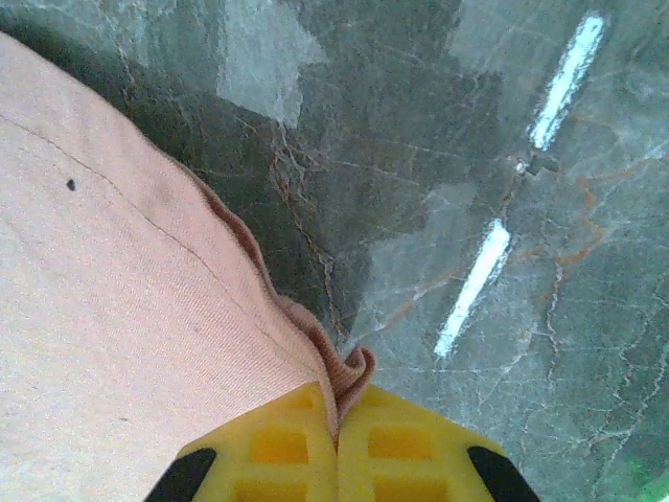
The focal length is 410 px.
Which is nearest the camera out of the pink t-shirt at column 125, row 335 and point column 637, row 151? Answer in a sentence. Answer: The nearer to the camera, of the pink t-shirt at column 125, row 335 and point column 637, row 151, is point column 637, row 151.
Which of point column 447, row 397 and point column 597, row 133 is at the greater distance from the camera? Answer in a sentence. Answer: Comparing how far point column 447, row 397 and point column 597, row 133 are from the camera, the farther is point column 447, row 397.
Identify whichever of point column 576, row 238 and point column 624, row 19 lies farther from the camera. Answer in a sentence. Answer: Given point column 576, row 238 and point column 624, row 19, the farther one from the lens is point column 576, row 238.
